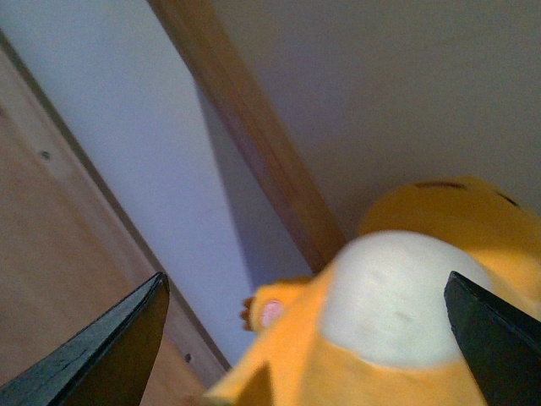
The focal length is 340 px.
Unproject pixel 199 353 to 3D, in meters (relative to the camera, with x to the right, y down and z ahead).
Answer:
(-0.109, 0.222, 0.509)

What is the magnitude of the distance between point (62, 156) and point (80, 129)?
0.142ft

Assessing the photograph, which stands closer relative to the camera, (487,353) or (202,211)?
(487,353)

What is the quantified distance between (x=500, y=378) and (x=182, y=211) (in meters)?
0.41

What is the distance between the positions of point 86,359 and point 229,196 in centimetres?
34.8

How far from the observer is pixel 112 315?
83mm

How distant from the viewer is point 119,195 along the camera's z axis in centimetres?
47.7

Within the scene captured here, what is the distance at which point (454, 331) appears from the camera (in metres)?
0.10

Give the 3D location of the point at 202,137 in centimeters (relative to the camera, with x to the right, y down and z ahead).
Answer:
(-8.0, -8.1, 39.5)

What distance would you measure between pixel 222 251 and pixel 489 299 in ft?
1.26

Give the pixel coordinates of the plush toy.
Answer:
[398,320]

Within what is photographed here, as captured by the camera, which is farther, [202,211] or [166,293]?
[202,211]

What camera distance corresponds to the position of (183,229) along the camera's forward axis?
1.510 ft

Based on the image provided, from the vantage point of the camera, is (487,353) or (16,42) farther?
(16,42)

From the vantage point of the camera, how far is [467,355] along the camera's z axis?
0.09 meters

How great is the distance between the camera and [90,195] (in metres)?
0.46

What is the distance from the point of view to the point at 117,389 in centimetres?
7.6

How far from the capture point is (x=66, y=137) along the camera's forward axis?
18.12 inches
